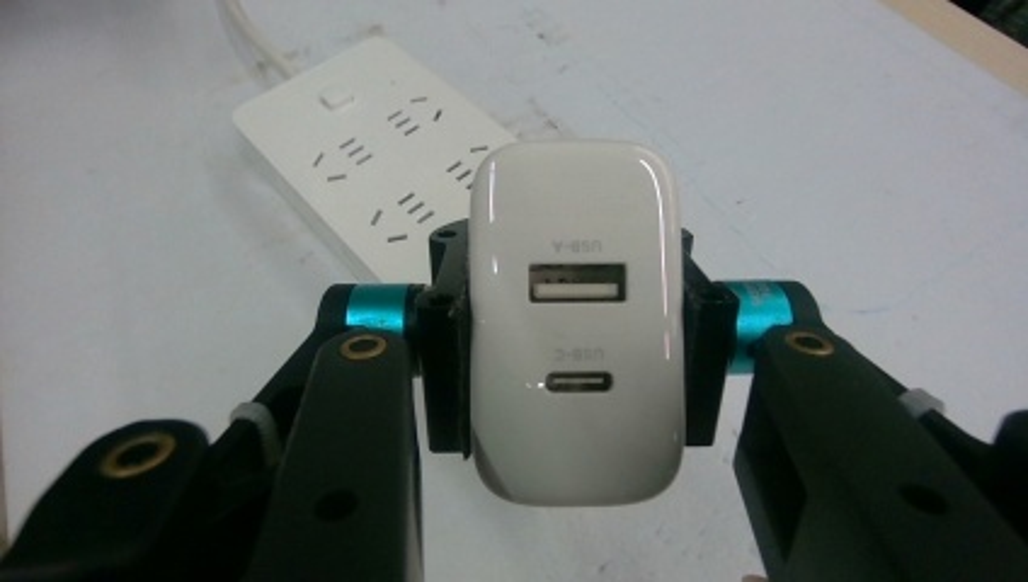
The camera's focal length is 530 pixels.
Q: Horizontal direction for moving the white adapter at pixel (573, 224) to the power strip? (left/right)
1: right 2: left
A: 2
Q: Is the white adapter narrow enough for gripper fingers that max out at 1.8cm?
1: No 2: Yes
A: 1
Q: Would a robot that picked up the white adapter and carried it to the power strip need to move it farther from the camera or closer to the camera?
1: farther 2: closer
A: 1
